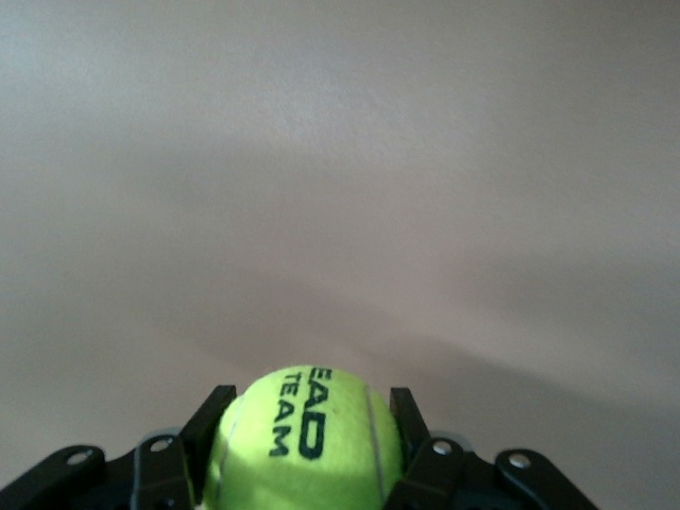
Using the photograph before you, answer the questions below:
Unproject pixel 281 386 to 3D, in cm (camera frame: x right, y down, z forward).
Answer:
(-1.9, 4.1, 12.9)

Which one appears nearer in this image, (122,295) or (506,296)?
(506,296)

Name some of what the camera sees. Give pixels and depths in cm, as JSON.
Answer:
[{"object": "yellow-green tennis ball", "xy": [305, 442], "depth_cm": 11.0}]

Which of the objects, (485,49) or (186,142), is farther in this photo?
(186,142)

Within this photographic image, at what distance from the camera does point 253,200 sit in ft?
0.802

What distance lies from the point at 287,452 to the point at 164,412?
0.225 m

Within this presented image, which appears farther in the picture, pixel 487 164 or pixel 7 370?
pixel 7 370

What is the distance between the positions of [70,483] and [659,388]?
0.230 meters

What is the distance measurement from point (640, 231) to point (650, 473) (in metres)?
0.116

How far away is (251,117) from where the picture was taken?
23.7 centimetres

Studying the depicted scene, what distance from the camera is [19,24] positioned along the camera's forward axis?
287 millimetres

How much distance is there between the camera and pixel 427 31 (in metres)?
0.199

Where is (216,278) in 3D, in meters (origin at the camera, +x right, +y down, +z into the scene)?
(-0.080, 0.014, 0.261)

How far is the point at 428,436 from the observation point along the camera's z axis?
0.118 m

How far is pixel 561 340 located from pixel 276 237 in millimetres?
161

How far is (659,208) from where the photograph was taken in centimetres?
17.8

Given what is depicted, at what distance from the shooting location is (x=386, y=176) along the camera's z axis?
8.50 inches

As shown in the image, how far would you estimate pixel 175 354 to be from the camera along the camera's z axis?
0.923ft
